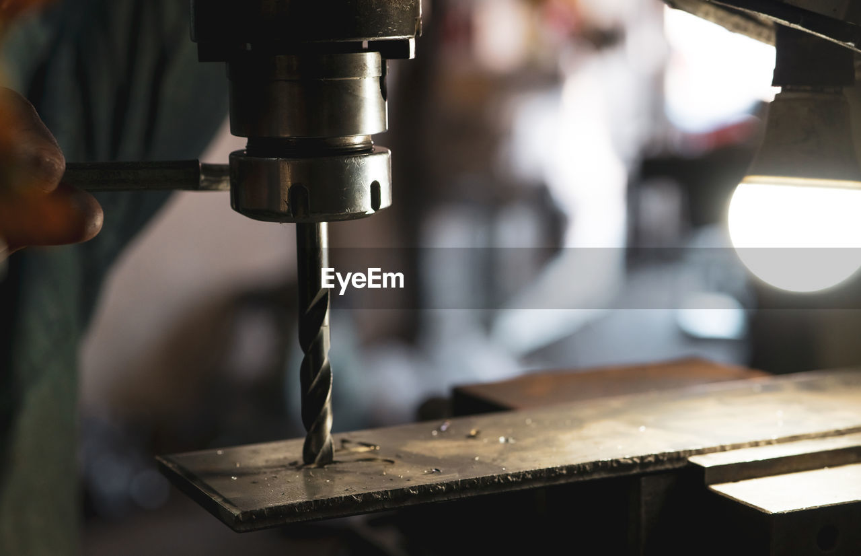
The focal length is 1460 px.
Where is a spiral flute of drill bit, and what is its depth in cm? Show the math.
Pixel: (315, 343)
Endpoints: (310, 224), (319, 466)
Span in pixels = sqrt((319 - 310)^2 + (466 - 224)^2) = 242 px
Actual span ≈ 8.6 cm
Depth = focal length * actual span / span in pixels = 1460 * 8.6 / 242 = 51.9 cm
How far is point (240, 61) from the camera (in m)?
0.477
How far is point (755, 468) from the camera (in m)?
0.538
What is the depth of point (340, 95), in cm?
47.4
